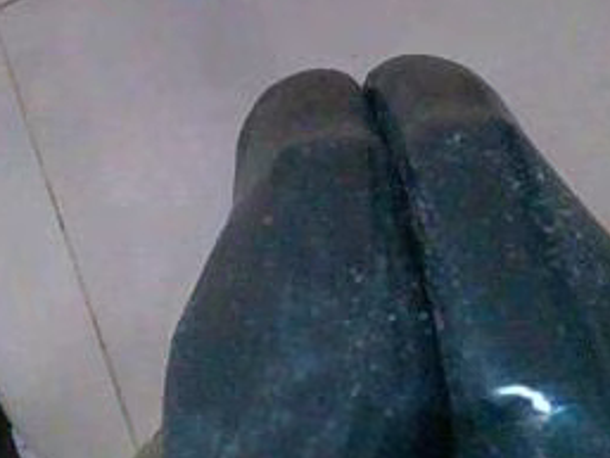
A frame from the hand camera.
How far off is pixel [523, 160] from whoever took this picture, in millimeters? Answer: 70
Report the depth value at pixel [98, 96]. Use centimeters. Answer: 64.8
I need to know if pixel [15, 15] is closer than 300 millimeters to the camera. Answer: nope
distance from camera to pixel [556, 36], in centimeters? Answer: 61.3
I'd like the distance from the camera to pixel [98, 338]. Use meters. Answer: 0.660
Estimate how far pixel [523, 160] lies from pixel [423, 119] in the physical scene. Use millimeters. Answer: 9
